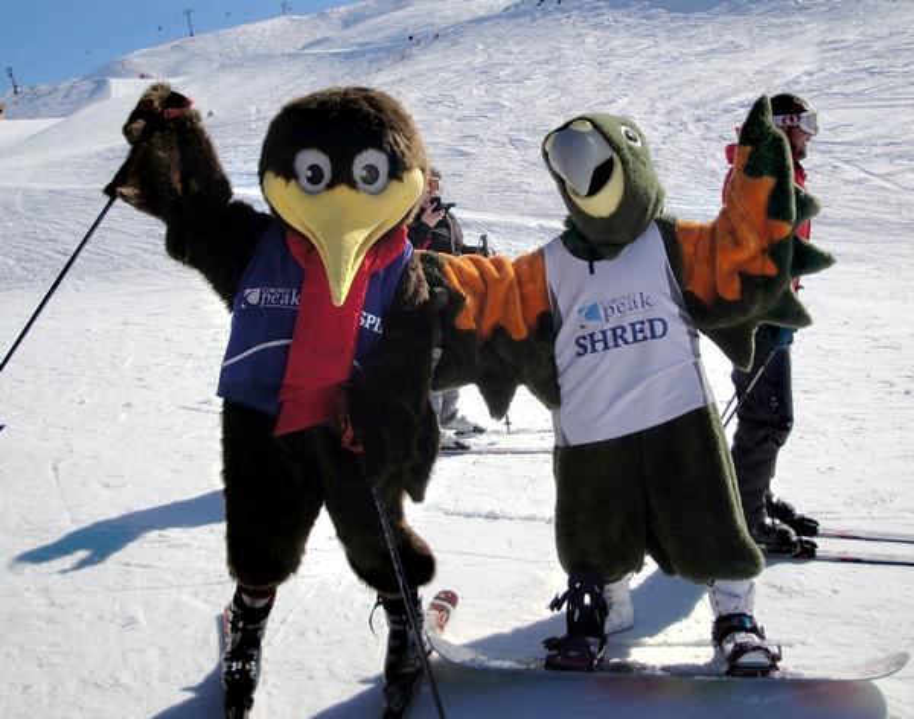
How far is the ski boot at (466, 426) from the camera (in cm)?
544.1
